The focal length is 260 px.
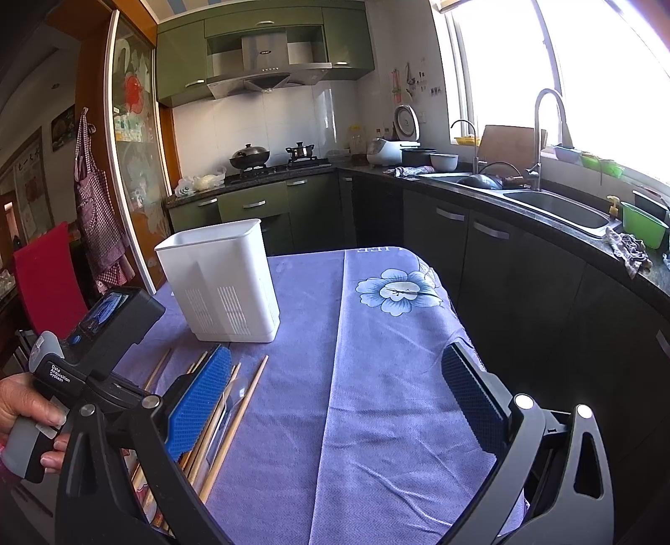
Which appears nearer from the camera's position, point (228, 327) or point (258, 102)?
point (228, 327)

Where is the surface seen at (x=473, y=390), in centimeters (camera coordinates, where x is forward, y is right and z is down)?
(7.8, 5.1, 4.2)

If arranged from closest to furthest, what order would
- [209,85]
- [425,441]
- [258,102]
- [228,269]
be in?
[425,441], [228,269], [209,85], [258,102]

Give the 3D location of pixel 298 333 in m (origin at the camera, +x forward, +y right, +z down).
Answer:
(0.352, -0.047, 0.079)

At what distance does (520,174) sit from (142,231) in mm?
1929

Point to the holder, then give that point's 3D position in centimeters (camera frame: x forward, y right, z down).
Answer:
[221,281], at (28.8, -13.2, 0.5)

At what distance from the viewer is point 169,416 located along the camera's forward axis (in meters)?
0.061

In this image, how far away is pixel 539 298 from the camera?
48.1 cm

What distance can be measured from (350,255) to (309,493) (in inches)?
18.02

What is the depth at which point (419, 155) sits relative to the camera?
1.164 m

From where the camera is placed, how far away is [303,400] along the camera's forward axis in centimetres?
25.2

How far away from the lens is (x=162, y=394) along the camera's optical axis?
25.5 cm

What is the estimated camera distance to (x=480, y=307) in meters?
0.717

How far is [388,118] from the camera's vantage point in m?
1.767

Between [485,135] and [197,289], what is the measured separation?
1.428 m

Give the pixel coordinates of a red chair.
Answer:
(46, 272)

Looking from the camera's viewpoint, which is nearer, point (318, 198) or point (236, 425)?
point (236, 425)

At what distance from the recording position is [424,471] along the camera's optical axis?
165mm

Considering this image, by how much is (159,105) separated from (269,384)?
87.03 inches

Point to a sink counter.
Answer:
[557, 209]
